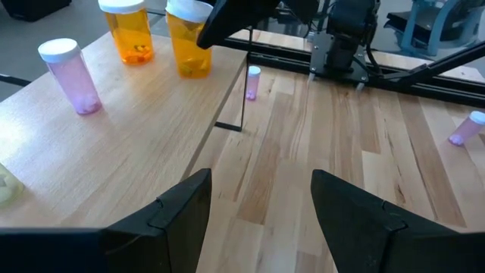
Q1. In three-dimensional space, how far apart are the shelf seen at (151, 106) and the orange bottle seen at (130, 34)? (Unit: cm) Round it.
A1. I get 9 cm.

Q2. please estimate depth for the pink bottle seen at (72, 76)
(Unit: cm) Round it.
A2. About 20 cm from the camera.

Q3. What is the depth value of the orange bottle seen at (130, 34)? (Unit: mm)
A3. The orange bottle seen at (130, 34) sits about 259 mm away.

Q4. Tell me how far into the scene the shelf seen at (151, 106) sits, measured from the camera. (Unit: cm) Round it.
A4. I'd say 24 cm.

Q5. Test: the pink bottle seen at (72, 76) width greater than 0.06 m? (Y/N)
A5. N

